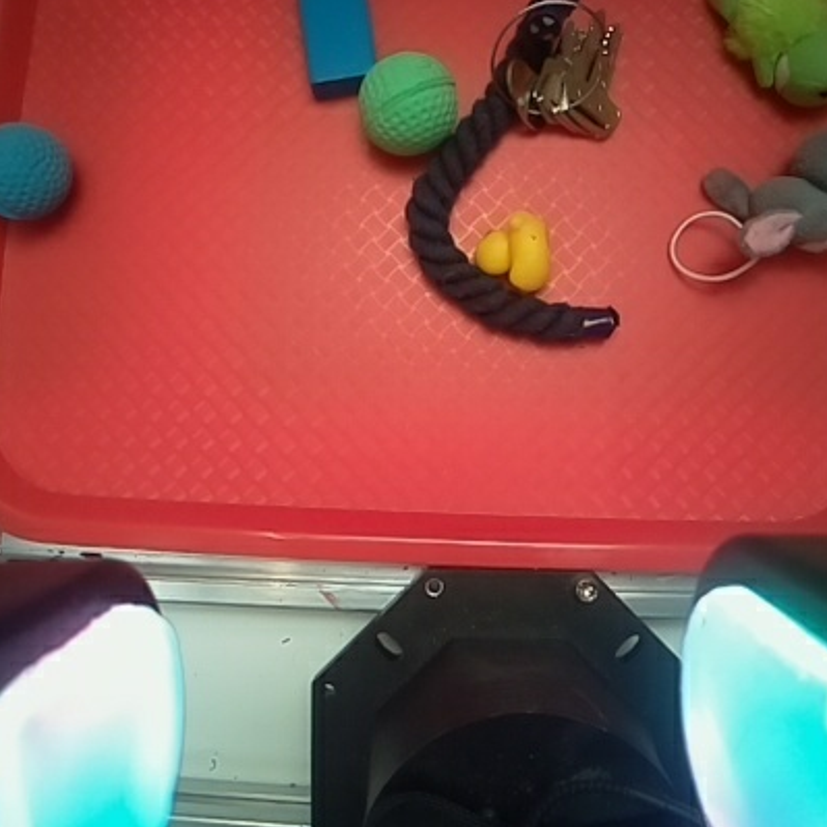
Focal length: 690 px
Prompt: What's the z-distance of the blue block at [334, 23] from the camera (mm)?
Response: About 298 mm.

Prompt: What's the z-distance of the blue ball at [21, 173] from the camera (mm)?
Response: About 279 mm.

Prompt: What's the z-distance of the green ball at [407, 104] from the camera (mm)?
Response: About 278 mm.

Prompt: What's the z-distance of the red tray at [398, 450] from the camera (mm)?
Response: About 291 mm.

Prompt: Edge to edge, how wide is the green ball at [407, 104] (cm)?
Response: Close to 4.1 cm.

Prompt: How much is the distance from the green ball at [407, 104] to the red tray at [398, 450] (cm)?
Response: It comes to 14.3 cm.

